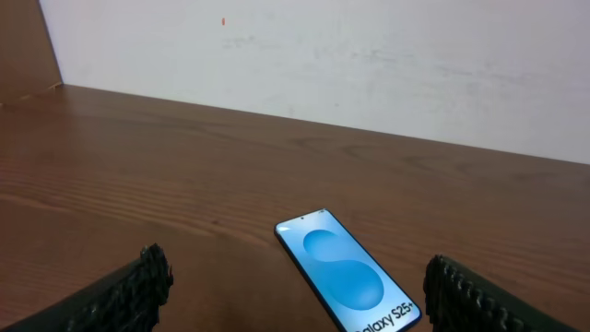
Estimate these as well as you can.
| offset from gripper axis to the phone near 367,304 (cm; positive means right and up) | +6, -15 |
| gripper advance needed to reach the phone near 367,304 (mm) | 113 |
